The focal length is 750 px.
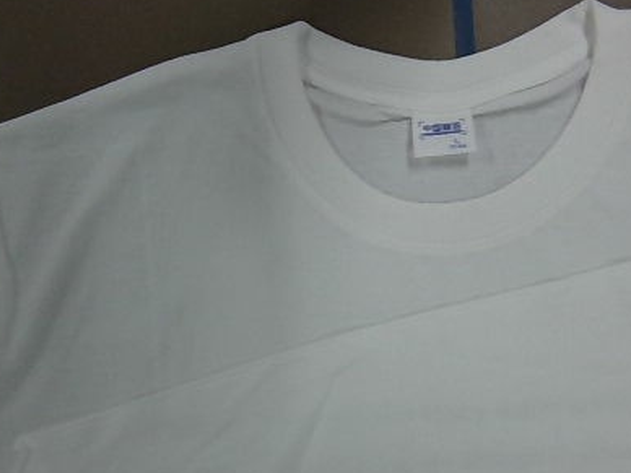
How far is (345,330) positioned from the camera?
363 millimetres

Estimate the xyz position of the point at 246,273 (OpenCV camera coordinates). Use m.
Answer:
(-0.033, 0.018, 0.370)

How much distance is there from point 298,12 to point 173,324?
0.170 meters

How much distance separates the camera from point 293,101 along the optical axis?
37.9cm

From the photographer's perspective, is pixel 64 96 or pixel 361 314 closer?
pixel 361 314

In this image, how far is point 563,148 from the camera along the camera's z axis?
1.210 feet

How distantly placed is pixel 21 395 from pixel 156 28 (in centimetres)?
19.3

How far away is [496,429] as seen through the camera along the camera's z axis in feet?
1.153

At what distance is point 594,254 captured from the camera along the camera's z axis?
1.183 feet

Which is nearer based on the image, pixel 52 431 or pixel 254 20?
pixel 52 431

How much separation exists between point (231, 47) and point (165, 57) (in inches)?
1.36

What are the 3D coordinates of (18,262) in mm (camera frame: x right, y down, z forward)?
(-144, 13, 377)

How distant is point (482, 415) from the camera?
1.157 ft

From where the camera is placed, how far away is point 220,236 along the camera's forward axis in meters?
0.373

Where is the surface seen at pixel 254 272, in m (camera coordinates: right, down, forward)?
(-0.030, 0.017, 0.369)

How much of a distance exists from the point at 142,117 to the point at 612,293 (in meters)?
0.248

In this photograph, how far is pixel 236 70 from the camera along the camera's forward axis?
38.4 cm

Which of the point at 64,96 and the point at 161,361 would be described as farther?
the point at 64,96

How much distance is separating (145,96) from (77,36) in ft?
0.161

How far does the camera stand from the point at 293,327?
0.364 meters

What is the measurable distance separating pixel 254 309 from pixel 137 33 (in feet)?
0.507
